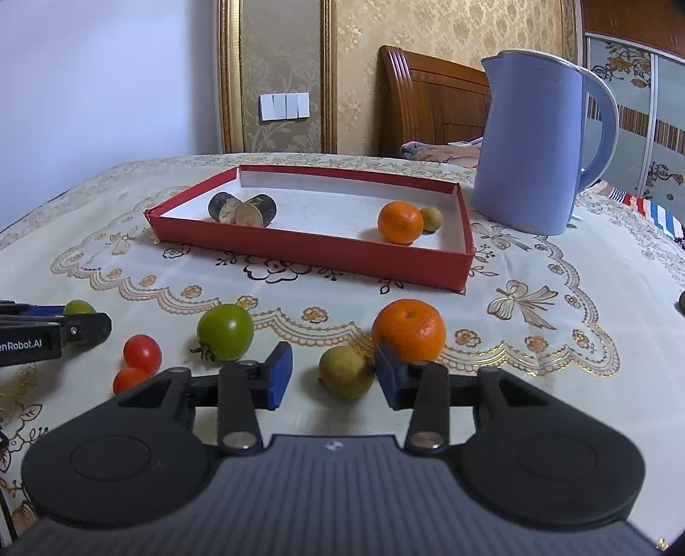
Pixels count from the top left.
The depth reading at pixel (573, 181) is 0.322 metres.
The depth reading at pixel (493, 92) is 0.342 metres.
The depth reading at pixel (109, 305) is 0.228 metres.
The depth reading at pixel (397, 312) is 0.182 metres.
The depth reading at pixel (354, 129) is 1.189 metres.
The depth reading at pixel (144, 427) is 0.054 metres.
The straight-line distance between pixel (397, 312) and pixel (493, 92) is 0.357 metres.
